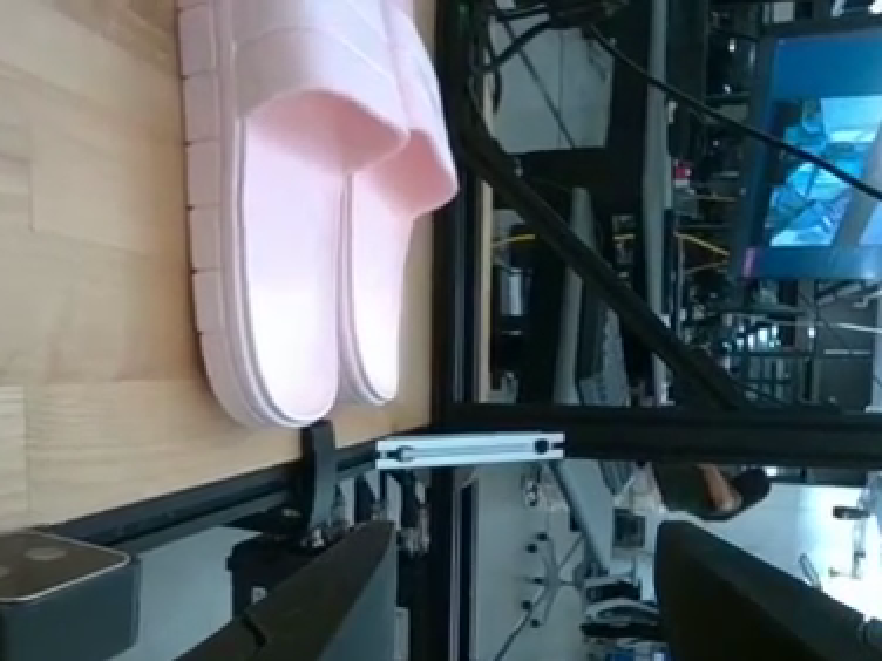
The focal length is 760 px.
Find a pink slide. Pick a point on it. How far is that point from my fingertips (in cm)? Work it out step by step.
Where the fingertips would meet: at (536, 561), depth ≈ 11.0 cm
Pink slide: at (399, 188), depth ≈ 41.5 cm
Forward = object depth - fingertip depth = 41.5 - 11.0 = 30.5 cm
Right of the fingertips ≈ -4.6 cm
Down from the fingertips ≈ -15.1 cm
Distance = √(forward² + right² + down²) = √(30.5² + (-4.6)² + (-15.1)²) = 34.3 cm
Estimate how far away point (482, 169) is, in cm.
57.3
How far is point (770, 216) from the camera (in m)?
1.259
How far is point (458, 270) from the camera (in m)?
0.593
